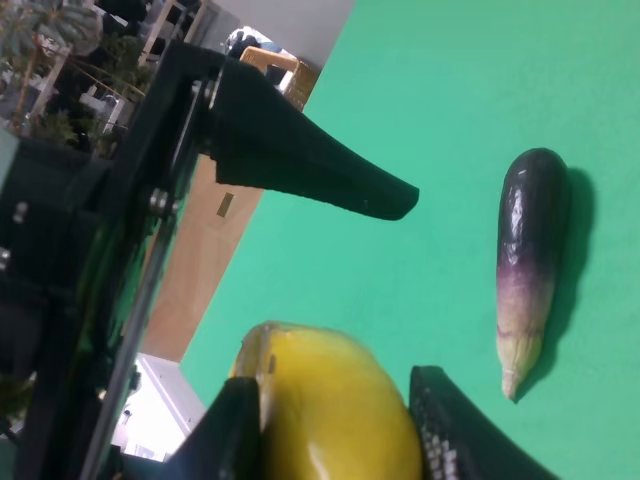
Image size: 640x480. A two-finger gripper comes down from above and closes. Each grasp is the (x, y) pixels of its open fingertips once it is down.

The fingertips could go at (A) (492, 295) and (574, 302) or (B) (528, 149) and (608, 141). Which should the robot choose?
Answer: A

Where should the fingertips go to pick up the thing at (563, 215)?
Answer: [[493, 271], [584, 264]]

